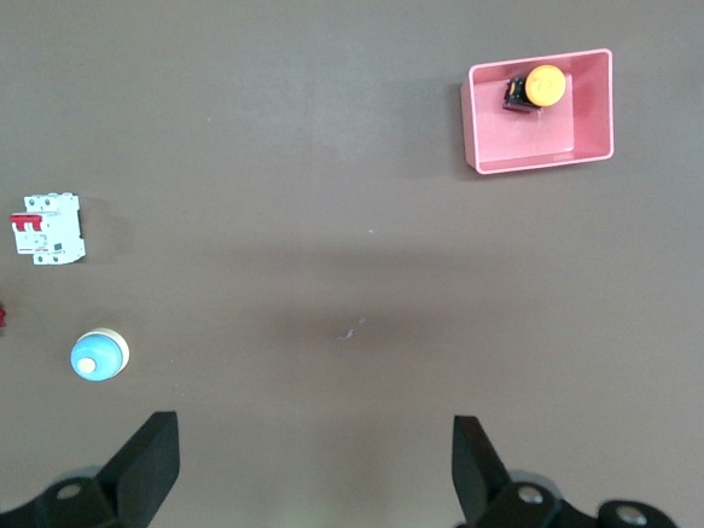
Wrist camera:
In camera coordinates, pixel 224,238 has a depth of 0.57 metres.
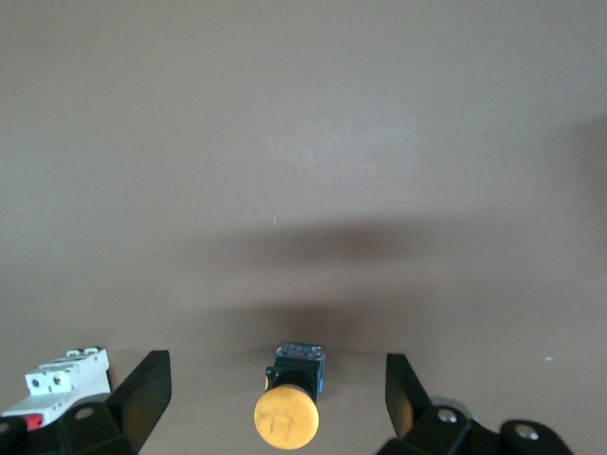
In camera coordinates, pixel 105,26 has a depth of 0.28 metres.
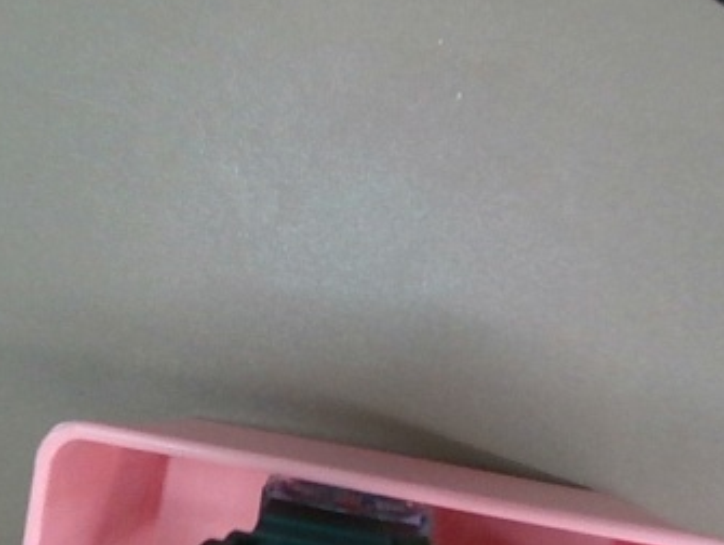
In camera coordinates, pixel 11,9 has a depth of 0.24 metres.
